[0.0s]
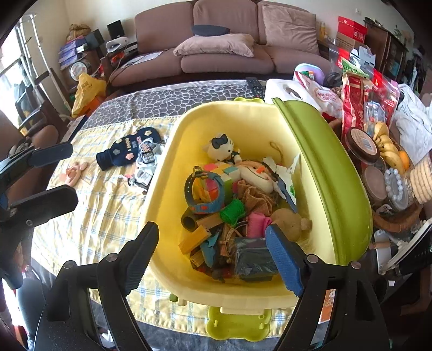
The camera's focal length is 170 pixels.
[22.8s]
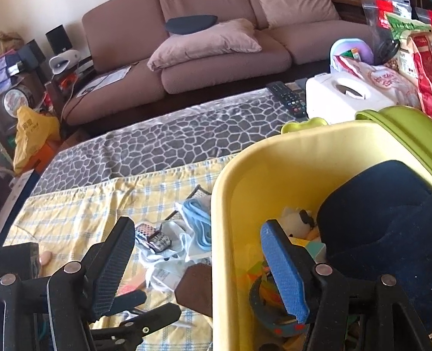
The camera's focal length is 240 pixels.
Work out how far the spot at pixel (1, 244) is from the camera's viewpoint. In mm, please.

617 millimeters

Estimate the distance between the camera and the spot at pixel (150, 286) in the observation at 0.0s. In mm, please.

227 millimeters

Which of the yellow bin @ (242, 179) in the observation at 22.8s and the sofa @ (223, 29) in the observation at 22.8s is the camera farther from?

the sofa

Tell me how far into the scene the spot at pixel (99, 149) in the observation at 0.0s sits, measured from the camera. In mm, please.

433 millimeters

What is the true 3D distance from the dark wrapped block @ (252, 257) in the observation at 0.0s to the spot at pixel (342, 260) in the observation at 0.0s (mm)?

93 millimeters

